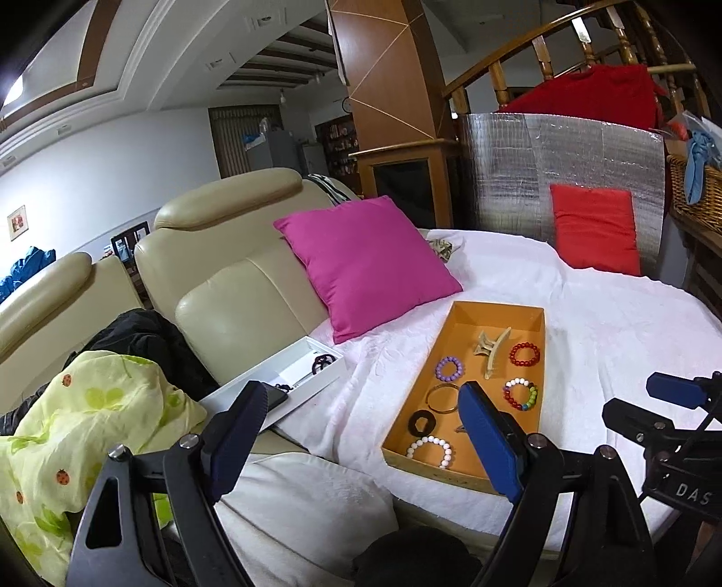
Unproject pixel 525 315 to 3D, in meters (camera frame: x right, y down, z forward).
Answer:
(0.333, 0.012, 0.490)

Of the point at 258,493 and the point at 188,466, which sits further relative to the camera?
the point at 258,493

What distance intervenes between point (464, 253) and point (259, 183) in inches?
26.92

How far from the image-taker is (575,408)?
32.3cm

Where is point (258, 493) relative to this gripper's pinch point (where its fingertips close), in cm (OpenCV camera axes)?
(-14.9, 23.5, 19.0)

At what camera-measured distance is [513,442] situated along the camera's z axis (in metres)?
0.073

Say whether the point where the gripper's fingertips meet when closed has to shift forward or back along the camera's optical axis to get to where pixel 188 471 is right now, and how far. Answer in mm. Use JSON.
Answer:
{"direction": "back", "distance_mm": 72}

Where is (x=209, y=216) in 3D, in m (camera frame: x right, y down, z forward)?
(-0.408, -0.251, 0.639)

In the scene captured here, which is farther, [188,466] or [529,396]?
[529,396]

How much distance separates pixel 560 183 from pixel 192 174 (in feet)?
14.381

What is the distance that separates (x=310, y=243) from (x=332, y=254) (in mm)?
68

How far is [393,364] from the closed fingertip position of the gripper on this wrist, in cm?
42.0

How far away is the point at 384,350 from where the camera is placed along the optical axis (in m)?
0.580

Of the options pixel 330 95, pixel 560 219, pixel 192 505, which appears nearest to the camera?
pixel 192 505

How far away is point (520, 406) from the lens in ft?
1.197

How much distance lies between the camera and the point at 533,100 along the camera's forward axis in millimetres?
752

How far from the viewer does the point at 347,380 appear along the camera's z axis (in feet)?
1.731

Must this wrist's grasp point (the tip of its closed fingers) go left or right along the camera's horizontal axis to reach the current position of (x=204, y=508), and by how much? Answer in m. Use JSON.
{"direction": "left", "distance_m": 0.039}

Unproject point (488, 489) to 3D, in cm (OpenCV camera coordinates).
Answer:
(16.8, 23.6, 27.9)

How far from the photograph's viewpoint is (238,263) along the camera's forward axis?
2.145 ft

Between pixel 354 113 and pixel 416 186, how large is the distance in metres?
0.460

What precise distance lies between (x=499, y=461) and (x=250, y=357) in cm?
59.3

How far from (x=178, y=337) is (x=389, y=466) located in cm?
53.7

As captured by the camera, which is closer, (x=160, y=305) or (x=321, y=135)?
(x=160, y=305)

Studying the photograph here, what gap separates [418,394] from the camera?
428 millimetres

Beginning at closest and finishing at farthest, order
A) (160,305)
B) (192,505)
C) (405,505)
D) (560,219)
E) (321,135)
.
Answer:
(192,505) < (405,505) < (160,305) < (560,219) < (321,135)

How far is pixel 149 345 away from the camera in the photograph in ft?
1.376
